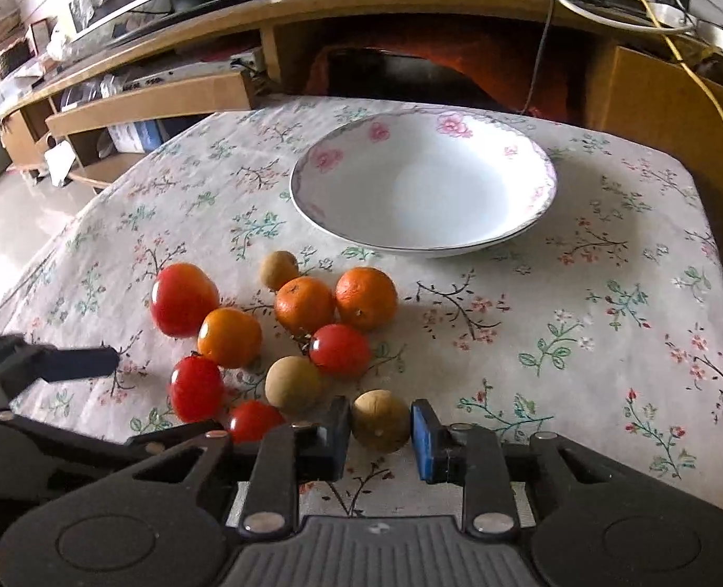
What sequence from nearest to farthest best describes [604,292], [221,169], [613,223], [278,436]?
[278,436] < [604,292] < [613,223] < [221,169]

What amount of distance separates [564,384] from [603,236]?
0.411ft

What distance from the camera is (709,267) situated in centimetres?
19.3

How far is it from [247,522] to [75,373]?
0.19m

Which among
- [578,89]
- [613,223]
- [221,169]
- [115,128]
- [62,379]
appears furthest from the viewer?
[115,128]

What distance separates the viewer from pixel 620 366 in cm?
17.1

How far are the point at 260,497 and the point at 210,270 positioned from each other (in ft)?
0.74

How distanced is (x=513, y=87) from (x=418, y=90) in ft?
0.42

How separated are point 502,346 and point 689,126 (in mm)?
333

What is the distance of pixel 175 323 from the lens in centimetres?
20.3

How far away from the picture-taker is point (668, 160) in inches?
11.21

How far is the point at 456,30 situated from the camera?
1.411 feet

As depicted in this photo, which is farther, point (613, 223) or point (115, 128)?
point (115, 128)

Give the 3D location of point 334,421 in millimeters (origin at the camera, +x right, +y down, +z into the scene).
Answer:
(-8, 38, 112)

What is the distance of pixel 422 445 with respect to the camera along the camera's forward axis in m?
0.11

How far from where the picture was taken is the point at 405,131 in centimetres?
31.6

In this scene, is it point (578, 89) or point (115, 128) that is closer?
point (578, 89)

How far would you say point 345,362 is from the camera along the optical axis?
0.18 metres

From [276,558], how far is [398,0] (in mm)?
450

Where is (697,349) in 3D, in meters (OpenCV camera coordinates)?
(0.193, 0.029, 0.161)

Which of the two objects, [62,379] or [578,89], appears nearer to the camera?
[62,379]

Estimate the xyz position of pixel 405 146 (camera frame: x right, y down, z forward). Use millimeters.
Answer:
(36, -126, 315)

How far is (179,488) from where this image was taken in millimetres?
60
